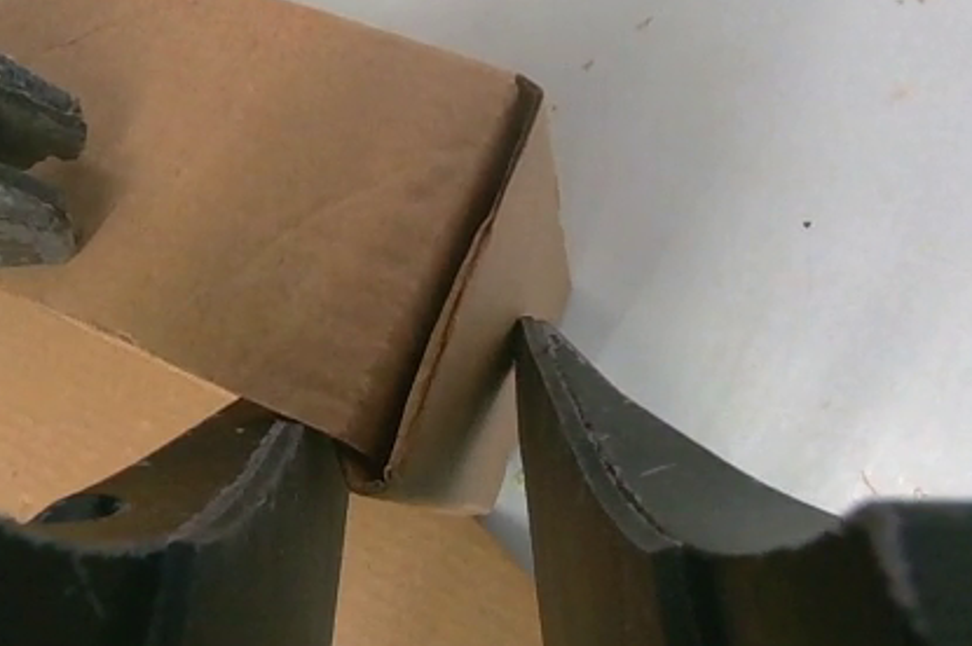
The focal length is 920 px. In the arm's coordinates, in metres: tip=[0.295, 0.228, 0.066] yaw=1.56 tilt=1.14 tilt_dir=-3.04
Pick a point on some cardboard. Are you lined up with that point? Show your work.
Cardboard: at (315, 195)
Going straight down, the gripper lands at: (438, 322)
Error right in the image ~ -0.005 m
Error up in the image ~ 0.011 m
Image right, in the arm's axes = (cos(yaw), sin(yaw)) = (cos(1.56), sin(1.56)) = (0.011, 1.000)
Image up, in the arm's axes = (-sin(yaw), cos(yaw)) = (-1.000, 0.011)
Move = error right * image right + error up * image up = -0.005 * (0.011, 1.000) + 0.011 * (-1.000, 0.011) = (-0.011, -0.005) m
New position = tip + move = (0.295, 0.228) + (-0.011, -0.005) = (0.284, 0.223) m
Distance to move = sqrt((-0.011)**2 + (-0.005)**2) = 0.012 m
Lined up (within 0.02 m)? 0.012 < 0.02, so yes
